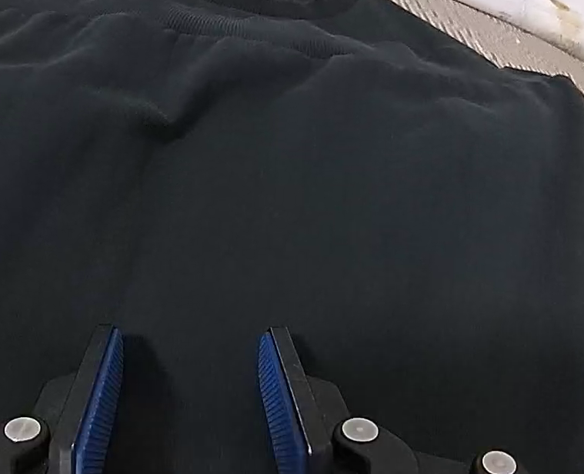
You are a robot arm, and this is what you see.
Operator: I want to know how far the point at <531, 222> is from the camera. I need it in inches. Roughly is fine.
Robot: ~7in
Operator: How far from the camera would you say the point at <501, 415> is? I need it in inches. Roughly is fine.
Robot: ~5in
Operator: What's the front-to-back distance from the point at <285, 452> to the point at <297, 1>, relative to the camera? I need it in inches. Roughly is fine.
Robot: ~9in
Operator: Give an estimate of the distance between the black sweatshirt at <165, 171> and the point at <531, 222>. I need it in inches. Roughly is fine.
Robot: ~6in
